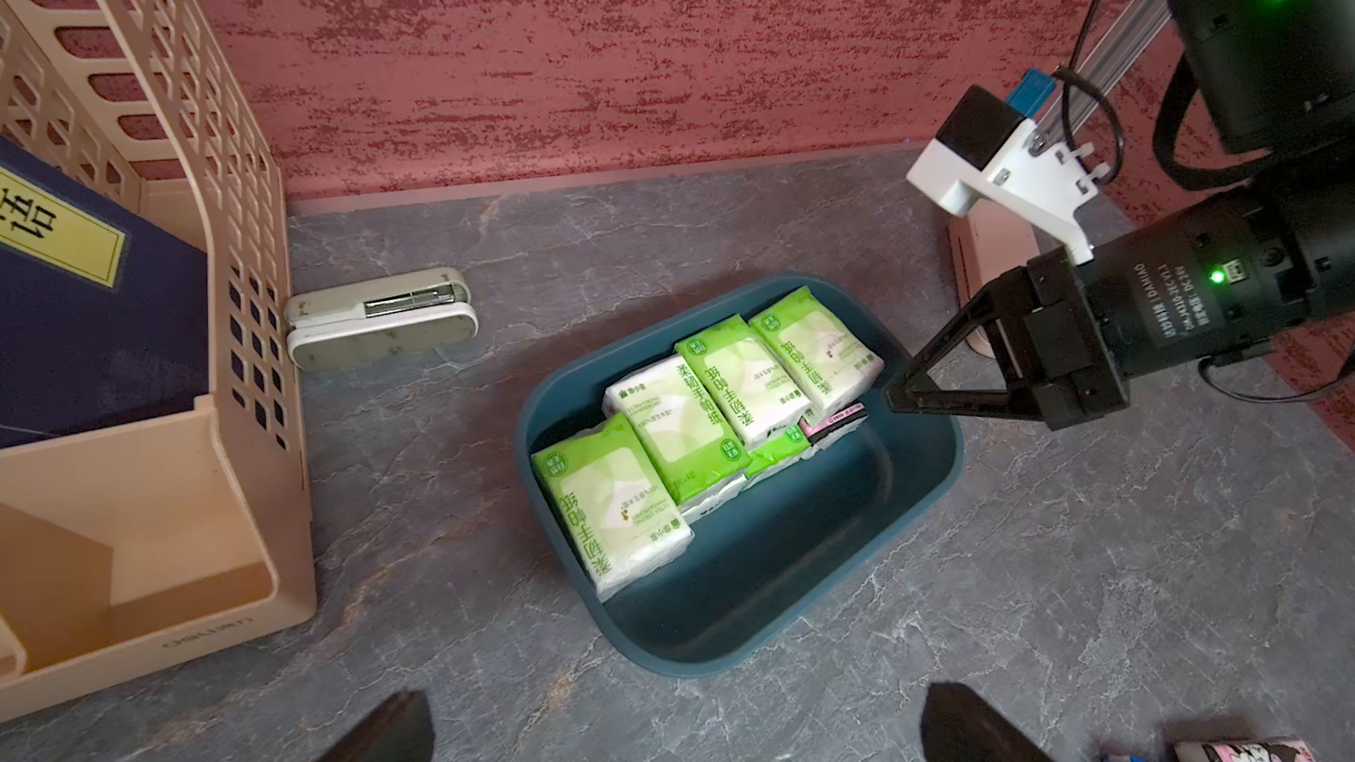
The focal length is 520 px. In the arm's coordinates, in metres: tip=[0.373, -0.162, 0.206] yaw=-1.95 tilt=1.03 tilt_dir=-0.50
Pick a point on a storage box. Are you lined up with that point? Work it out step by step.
Storage box: pixel (126, 539)
Spot straight below the gripper: (604, 744)
Error right in the image ~ -0.234 m
Error up in the image ~ 0.078 m
Image right, in the arm's axes = (cos(yaw), sin(yaw)) = (cos(-1.95), sin(-1.95)) = (-0.370, -0.929)
Image up, in the arm's axes = (-sin(yaw), cos(yaw)) = (0.929, -0.370)
Move = error right * image right + error up * image up = -0.234 * (-0.370, -0.929) + 0.078 * (0.929, -0.370) = (0.159, 0.189) m
New position = tip + move = (0.373, -0.162) + (0.159, 0.189) = (0.532, 0.027) m
Distance to move = sqrt(0.159**2 + 0.189**2) = 0.247 m
Lined up (within 0.02 m)? 0.247 >= 0.02, so no
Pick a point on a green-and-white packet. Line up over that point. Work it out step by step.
Green-and-white packet: pixel (758, 397)
Spot straight below the gripper: (604, 744)
Error right in the image ~ 0.073 m
Error up in the image ~ 0.162 m
Image right, in the arm's axes = (cos(yaw), sin(yaw)) = (cos(-1.95), sin(-1.95)) = (-0.370, -0.929)
Image up, in the arm's axes = (-sin(yaw), cos(yaw)) = (0.929, -0.370)
Move = error right * image right + error up * image up = 0.073 * (-0.370, -0.929) + 0.162 * (0.929, -0.370) = (0.123, -0.128) m
New position = tip + move = (0.373, -0.162) + (0.123, -0.128) = (0.496, -0.290) m
Distance to move = sqrt(0.123**2 + (-0.128)**2) = 0.178 m
Lined up before the move (within 0.02 m)? 0.178 >= 0.02, so no
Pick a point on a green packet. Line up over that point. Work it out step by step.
Green packet: pixel (619, 516)
Spot straight below the gripper: (604, 744)
Error right in the image ~ -0.003 m
Error up in the image ~ 0.087 m
Image right, in the arm's axes = (cos(yaw), sin(yaw)) = (cos(-1.95), sin(-1.95)) = (-0.370, -0.929)
Image up, in the arm's axes = (-sin(yaw), cos(yaw)) = (0.929, -0.370)
Move = error right * image right + error up * image up = -0.003 * (-0.370, -0.929) + 0.087 * (0.929, -0.370) = (0.082, -0.029) m
New position = tip + move = (0.373, -0.162) + (0.082, -0.029) = (0.455, -0.191) m
Distance to move = sqrt(0.082**2 + (-0.029)**2) = 0.087 m
Lined up before the move (within 0.02 m)? 0.087 >= 0.02, so no
